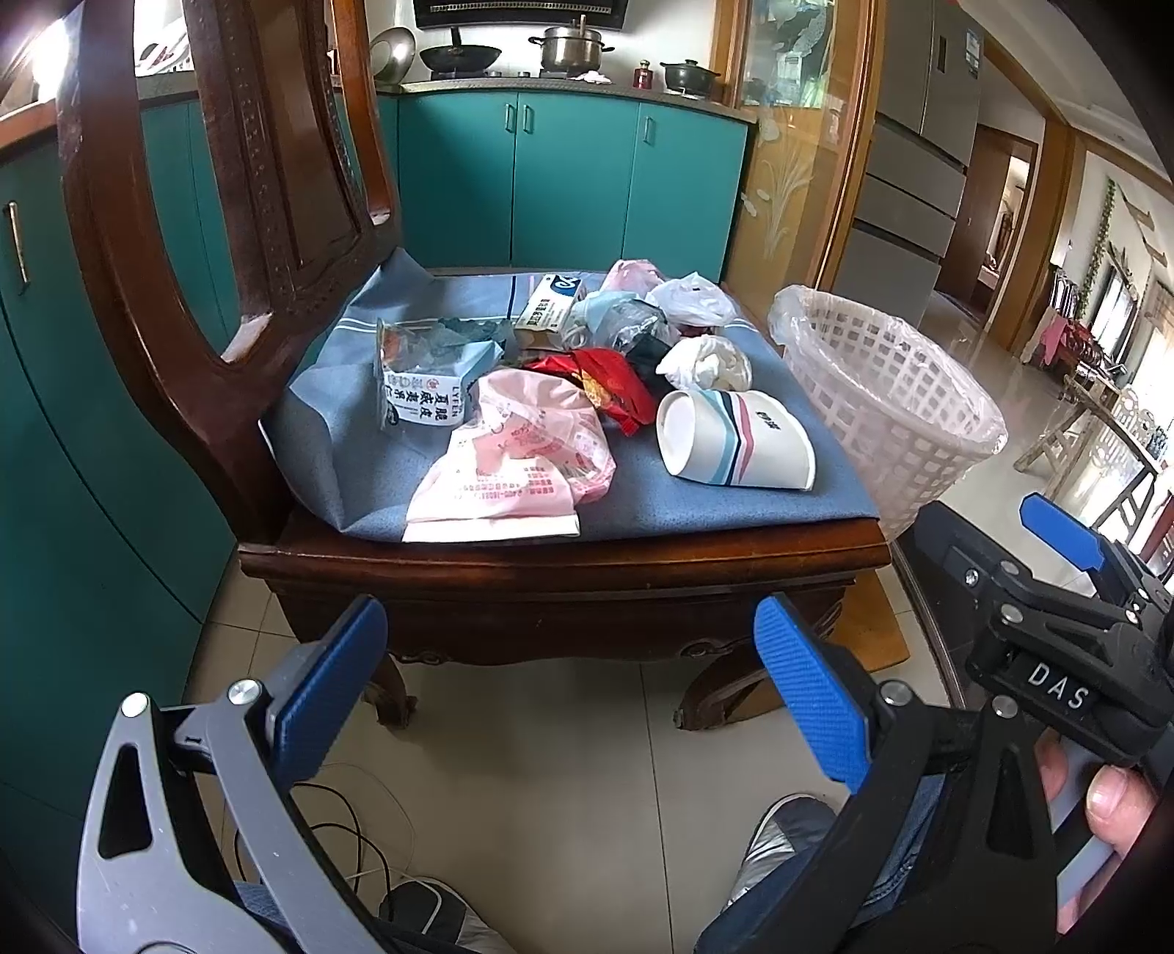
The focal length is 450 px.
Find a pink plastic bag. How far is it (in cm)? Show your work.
Pixel: (515, 472)
Endpoints: (450, 440), (574, 512)
Apparent size = √((574 - 450)² + (512 - 440)²) = 143 px
True size ≈ 6.4 cm
Distance from the camera = focal length · true size / apparent size = 450 · 6.4 / 143 = 20.1 cm
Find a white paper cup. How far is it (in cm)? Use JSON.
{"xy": [727, 439], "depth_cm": 24.2}
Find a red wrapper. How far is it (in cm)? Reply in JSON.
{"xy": [609, 382], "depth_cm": 28.3}
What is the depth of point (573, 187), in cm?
138.4
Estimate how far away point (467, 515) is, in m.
0.182
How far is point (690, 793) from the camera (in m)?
0.467
